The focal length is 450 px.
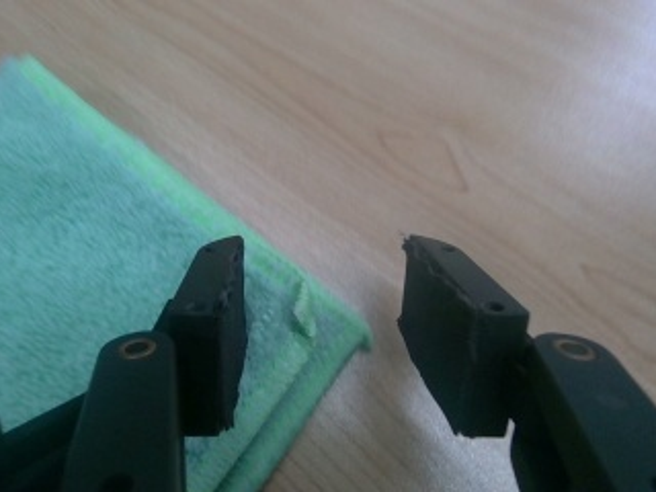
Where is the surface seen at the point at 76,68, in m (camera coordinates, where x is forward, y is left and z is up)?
(0.143, 0.085, 0.060)

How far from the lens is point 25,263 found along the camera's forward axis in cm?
9.4

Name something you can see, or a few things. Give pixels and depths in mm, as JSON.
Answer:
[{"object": "towel", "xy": [7, 267], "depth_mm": 93}]

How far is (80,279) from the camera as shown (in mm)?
97

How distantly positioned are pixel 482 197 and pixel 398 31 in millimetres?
70

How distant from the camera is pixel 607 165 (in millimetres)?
147

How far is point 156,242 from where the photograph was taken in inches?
4.37

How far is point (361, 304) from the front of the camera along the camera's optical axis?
0.400 feet

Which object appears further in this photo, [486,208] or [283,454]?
[486,208]

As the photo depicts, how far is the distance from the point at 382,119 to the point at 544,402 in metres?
0.104

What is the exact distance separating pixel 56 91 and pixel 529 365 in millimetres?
152

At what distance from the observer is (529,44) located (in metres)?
0.165

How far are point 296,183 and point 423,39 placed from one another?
0.074 metres

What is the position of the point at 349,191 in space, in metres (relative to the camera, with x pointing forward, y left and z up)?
(0.135, -0.006, 0.016)

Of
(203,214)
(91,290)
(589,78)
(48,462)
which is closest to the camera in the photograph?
(48,462)

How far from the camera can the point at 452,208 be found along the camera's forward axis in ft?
0.447

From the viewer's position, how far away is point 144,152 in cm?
13.2

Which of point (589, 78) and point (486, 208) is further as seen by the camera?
point (589, 78)
